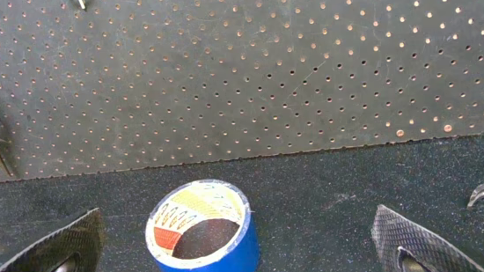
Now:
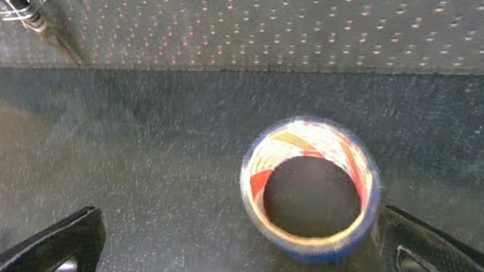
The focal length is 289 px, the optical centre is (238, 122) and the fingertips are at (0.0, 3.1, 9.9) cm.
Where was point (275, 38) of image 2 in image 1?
[184, 136]
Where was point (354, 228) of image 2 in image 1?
[231, 241]
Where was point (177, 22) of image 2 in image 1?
[109, 129]
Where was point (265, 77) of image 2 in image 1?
[180, 169]
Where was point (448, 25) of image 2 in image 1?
[295, 116]
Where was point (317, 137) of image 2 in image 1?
[210, 194]
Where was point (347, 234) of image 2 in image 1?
[226, 247]
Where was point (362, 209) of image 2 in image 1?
[238, 229]
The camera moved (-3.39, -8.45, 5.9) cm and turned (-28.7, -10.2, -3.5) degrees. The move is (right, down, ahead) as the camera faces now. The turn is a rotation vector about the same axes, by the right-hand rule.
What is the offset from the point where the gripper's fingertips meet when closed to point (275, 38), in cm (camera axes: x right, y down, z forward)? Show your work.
In image 1: (184, 136)
Lens distortion: small
Corrected for the turn = (184, 136) rotated by (28.7, 10.2, 3.5) degrees = (238, -20)
Parallax in y = -20 - 38 = -58 px
Pixels from centre = -20 - 122 = -142 px
Depth = (focal length * move down - pixels from centre * move ahead) / parallax = (289 * (-8.45) - (-142) * 5.9) / (-58) = (-2442.05 - (-837.8)) / (-58) = -1604.25 / (-58) = 27.7 cm
Right of the camera = (x - centre x) * depth / focal length = (275 - 238) * 27.7 / 289 = 3.5 cm
Down from the camera = (y - centre y) * depth / focal length = (38 - 122) * 27.7 / 289 = -8.1 cm
From the fingertips = (right, down, depth) - fingertips = (3.5, -8.1, 27.7) - (0.0, 3.1, 9.9) = (3.5, -11.2, 17.8) cm
Is that point where the fingertips would close? no
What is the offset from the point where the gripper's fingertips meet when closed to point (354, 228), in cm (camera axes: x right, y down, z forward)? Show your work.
In image 1: (231, 241)
Lens distortion: small
Corrected for the turn = (231, 241) rotated by (28.7, 10.2, 3.5) degrees = (280, 91)
Parallax in y = 91 - 228 = -137 px
Pixels from centre = 91 - 122 = -31 px
Depth = (focal length * move down - pixels from centre * move ahead) / parallax = (289 * (-8.45) - (-31) * 5.9) / (-137) = (-2442.05 - (-182.9)) / (-137) = -2259.15 / (-137) = 16.5 cm
Right of the camera = (x - centre x) * depth / focal length = (354 - 238) * 16.5 / 289 = 6.6 cm
Down from the camera = (y - centre y) * depth / focal length = (228 - 122) * 16.5 / 289 = 6.1 cm
From the fingertips = (right, down, depth) - fingertips = (6.6, 6.1, 16.5) - (0.0, 3.1, 9.9) = (6.6, 3.0, 6.6) cm
Is that point where the fingertips would close? no
